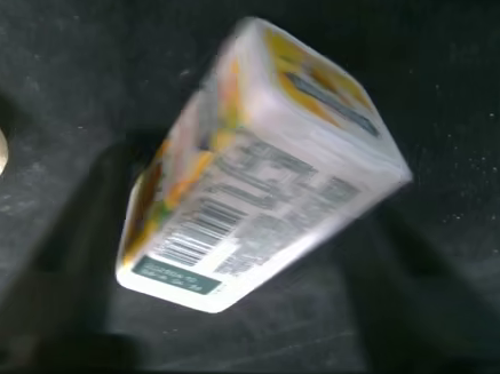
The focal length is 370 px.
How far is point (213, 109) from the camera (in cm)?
9.1
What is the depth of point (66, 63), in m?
0.104
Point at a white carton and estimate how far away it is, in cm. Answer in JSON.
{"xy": [256, 169], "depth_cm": 8.1}
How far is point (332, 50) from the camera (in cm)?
10.2
